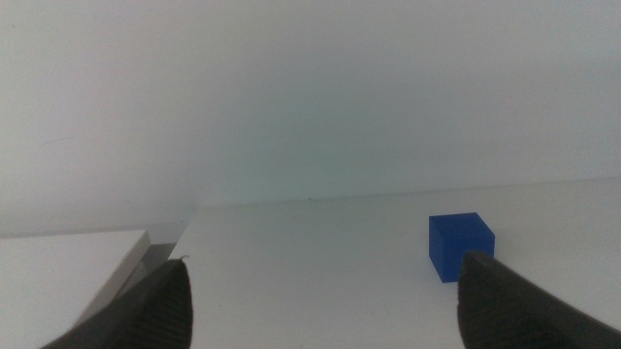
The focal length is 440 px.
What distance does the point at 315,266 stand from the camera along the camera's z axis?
501 millimetres

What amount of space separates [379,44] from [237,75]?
19.7cm

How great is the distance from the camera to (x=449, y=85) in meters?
0.599

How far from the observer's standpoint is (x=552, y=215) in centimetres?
55.2

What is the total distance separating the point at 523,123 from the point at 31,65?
68.5cm

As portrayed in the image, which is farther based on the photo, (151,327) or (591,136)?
(591,136)

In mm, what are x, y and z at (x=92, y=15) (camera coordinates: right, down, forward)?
(-292, -213, 579)

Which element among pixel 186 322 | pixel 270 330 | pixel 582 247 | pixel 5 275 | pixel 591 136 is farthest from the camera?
pixel 591 136

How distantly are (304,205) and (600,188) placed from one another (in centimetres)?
41.2

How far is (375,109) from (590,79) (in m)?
0.286

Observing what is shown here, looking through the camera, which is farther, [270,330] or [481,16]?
[481,16]

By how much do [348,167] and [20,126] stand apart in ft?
1.576

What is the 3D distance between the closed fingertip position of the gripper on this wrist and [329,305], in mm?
331

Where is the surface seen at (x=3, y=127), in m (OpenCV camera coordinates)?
(-0.454, -0.072, 0.640)

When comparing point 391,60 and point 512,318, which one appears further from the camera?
point 391,60

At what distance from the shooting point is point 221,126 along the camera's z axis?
0.631 metres

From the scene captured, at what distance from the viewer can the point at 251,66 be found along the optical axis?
59.8 centimetres

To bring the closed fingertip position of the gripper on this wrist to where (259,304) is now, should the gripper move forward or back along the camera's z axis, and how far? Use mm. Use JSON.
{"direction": "forward", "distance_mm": 328}

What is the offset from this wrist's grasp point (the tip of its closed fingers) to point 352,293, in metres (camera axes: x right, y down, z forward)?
(0.034, 0.090, 0.330)

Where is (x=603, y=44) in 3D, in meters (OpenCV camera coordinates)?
(0.374, -0.173, 0.572)

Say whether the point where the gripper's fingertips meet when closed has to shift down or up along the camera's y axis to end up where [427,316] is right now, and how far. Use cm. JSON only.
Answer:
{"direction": "down", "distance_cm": 10.0}

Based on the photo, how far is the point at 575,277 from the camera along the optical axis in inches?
17.10

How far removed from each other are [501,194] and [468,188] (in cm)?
4.7

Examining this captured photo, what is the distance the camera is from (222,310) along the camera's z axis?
443mm

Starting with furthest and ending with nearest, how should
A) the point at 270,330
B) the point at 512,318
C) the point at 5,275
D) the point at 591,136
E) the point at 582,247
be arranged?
the point at 591,136 > the point at 5,275 > the point at 582,247 > the point at 270,330 > the point at 512,318

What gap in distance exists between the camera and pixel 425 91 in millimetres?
603

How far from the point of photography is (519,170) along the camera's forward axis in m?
0.640
